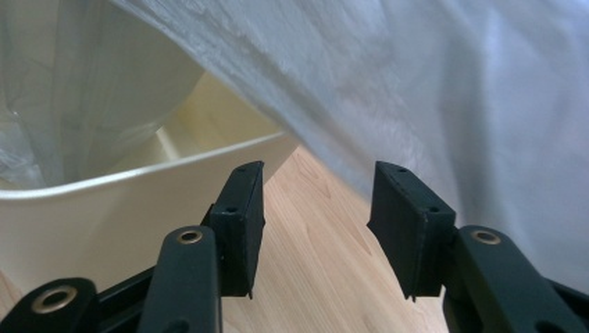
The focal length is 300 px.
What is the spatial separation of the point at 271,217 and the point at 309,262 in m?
0.052

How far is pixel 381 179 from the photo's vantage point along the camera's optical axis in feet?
0.330

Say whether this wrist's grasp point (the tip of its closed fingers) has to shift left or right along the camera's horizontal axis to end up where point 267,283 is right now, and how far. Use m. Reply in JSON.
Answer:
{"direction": "left", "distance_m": 0.029}

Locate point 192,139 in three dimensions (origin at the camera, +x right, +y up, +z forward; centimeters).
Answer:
(-9.9, 2.6, 29.4)

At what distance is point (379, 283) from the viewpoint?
290 millimetres

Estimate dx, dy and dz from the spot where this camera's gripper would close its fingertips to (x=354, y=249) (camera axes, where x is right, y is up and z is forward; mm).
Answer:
(52, -76, 188)

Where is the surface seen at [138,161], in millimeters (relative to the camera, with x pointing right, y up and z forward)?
(-135, 4, 261)

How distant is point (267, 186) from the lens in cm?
29.4

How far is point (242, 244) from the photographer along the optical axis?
2.83 inches

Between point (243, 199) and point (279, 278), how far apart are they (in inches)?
7.34

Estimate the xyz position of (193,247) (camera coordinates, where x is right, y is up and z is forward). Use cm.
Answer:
(-2.1, -1.7, 6.3)

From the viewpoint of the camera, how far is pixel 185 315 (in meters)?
0.048

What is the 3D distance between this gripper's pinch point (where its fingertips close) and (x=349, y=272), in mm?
197

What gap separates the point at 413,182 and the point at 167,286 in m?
0.071

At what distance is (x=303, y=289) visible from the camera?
250 millimetres

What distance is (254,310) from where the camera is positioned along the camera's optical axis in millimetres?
221

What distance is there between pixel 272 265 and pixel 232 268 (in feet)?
0.603

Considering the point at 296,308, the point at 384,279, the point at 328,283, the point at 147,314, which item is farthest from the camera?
the point at 384,279

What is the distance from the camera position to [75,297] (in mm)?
54

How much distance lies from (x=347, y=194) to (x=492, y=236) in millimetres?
274

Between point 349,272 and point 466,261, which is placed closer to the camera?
point 466,261

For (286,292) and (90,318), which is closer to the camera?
(90,318)

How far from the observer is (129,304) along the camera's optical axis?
61mm

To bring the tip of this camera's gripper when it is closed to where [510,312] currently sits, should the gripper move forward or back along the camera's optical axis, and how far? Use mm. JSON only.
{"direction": "back", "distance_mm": 62}

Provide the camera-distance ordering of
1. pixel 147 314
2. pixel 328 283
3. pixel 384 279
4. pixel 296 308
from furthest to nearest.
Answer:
pixel 384 279 > pixel 328 283 > pixel 296 308 > pixel 147 314

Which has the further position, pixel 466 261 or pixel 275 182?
pixel 275 182
